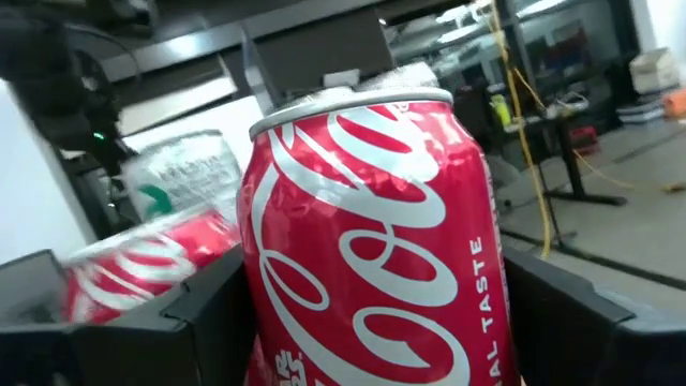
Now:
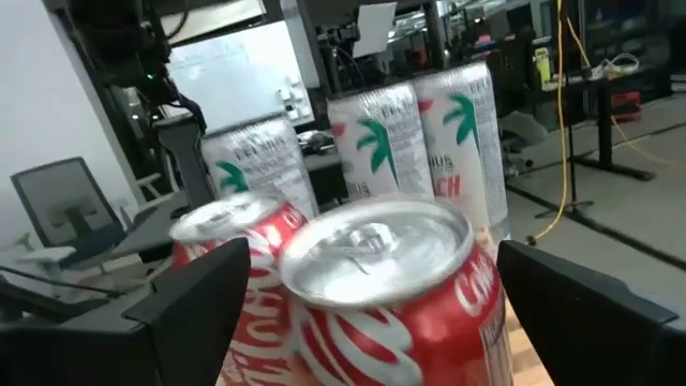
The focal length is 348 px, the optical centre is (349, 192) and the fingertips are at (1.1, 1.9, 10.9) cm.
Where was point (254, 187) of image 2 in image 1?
[182, 208]
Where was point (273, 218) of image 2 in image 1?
[195, 223]
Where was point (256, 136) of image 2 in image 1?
[182, 153]
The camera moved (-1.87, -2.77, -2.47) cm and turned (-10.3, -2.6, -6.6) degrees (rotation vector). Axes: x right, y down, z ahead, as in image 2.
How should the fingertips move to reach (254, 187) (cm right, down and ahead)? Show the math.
Same point in image 1: (182, 208)
Lens distortion: small
With the camera's turn undone = (182, 208) rotated by (10.3, 2.6, 6.6) degrees = (202, 127)
Parallax in y = 127 - 187 = -60 px
Pixels from centre = 127 - 192 = -65 px
Depth = (focal length * move down - pixels from centre * move ahead) / parallax = (348 * (-2.77) - (-65) * (-2.47)) / (-60) = (-963.96 - 160.55) / (-60) = -1124.51 / (-60) = 18.7 cm
Right of the camera = (x - centre x) * depth / focal length = (254 - 349) * 18.7 / 348 = -5.1 cm
Down from the camera = (y - centre y) * depth / focal length = (187 - 192) * 18.7 / 348 = -0.3 cm
Offset = (right, down, depth) - fingertips = (-5.1, -0.3, 18.7) - (1.1, 1.9, 10.9) = (-6.2, -2.2, 7.8) cm
Between the fingers? no
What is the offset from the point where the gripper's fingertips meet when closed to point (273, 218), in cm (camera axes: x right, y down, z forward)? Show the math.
Same point in image 1: (195, 223)
Lens distortion: small
With the camera's turn undone = (195, 223) rotated by (10.3, 2.6, 6.6) degrees = (214, 144)
Parallax in y = 144 - 218 = -74 px
Pixels from centre = 144 - 192 = -48 px
Depth = (focal length * move down - pixels from centre * move ahead) / parallax = (348 * (-2.77) - (-48) * (-2.47)) / (-74) = (-963.96 - 118.56) / (-74) = -1082.52 / (-74) = 14.6 cm
Right of the camera = (x - centre x) * depth / focal length = (273 - 349) * 14.6 / 348 = -3.2 cm
Down from the camera = (y - centre y) * depth / focal length = (218 - 192) * 14.6 / 348 = 1.1 cm
Offset = (right, down, depth) - fingertips = (-3.2, 1.1, 14.6) - (1.1, 1.9, 10.9) = (-4.3, -0.8, 3.7) cm
Between the fingers? no
